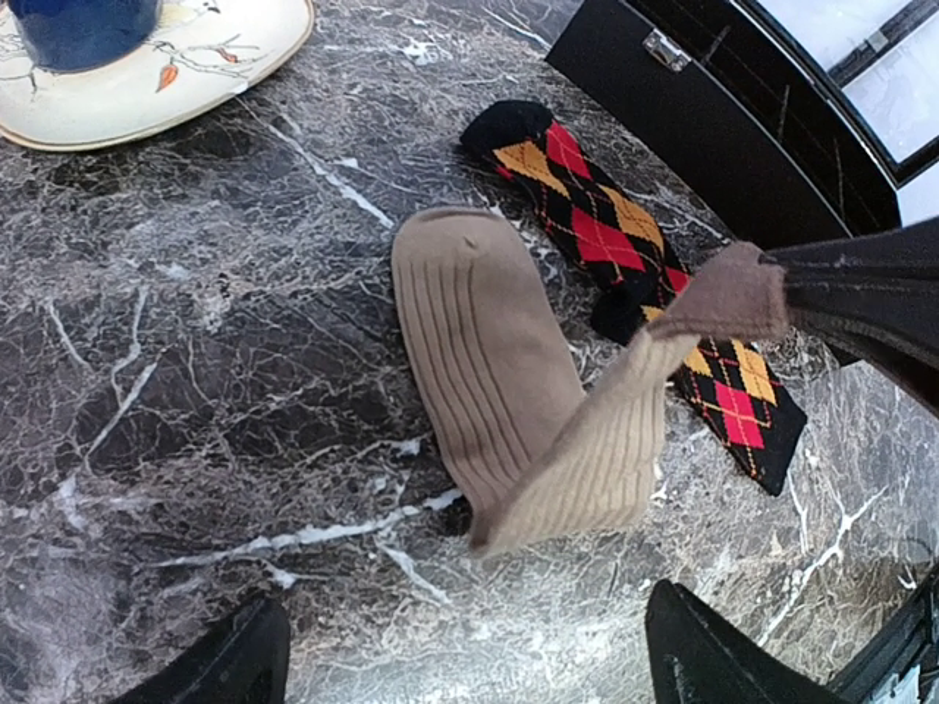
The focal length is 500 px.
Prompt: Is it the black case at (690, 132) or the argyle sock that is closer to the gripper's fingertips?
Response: the argyle sock

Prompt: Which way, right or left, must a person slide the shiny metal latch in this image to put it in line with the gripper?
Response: left

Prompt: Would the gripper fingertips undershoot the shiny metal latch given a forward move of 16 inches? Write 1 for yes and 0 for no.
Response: 0

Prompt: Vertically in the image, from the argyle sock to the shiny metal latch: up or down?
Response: up

